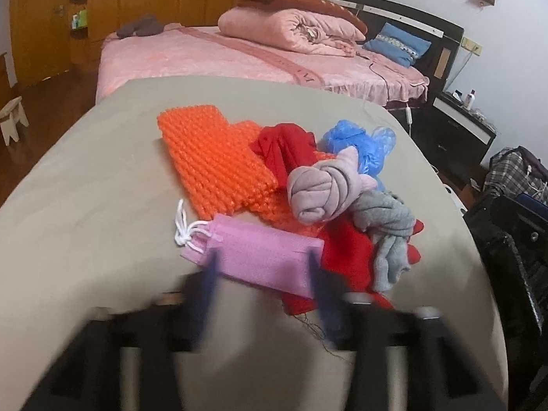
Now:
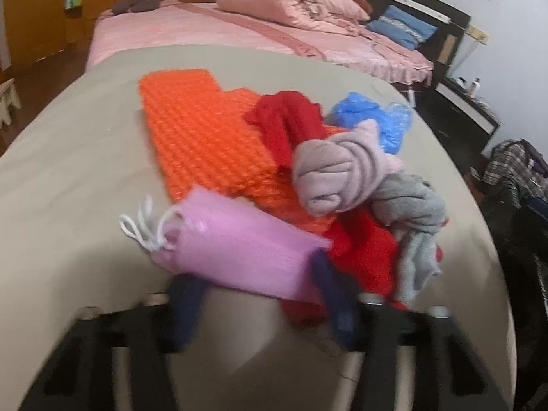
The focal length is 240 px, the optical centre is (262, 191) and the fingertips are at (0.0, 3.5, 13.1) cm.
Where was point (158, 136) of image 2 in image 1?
[181, 164]
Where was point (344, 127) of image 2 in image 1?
[332, 153]
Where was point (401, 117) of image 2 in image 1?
[384, 140]
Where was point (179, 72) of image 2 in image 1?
[191, 109]
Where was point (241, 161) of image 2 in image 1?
[250, 180]
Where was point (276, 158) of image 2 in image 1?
[277, 177]
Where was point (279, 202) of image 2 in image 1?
[277, 216]
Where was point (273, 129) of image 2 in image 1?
[272, 156]
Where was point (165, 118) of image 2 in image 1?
[185, 149]
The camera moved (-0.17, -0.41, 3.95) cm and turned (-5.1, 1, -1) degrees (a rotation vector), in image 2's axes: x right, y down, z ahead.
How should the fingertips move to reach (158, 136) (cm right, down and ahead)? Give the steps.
Same point in image 1: (181, 164)
Lens distortion: too large to triangulate
Depth by eye ≈ 14.8 cm
Right of the camera ≈ -7.0 cm
Down from the camera ≈ -3.7 cm
Offset = (right, down, depth) − fingertips = (-7.0, -3.7, 14.8) − (0.0, 3.5, 13.1) = (-7.0, -7.2, 1.7) cm
Is that point where the fingertips would close? no
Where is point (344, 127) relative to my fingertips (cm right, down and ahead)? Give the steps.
Same point in image 1: (332, 153)
Lens distortion: too large to triangulate
Depth by eye ≈ 20.1 cm
Right of the camera ≈ 7.3 cm
Down from the camera ≈ -5.8 cm
Offset = (right, down, depth) − fingertips = (7.3, -5.8, 20.1) − (0.0, 3.5, 13.1) = (7.3, -9.3, 7.0) cm
Is that point where the fingertips would close? no
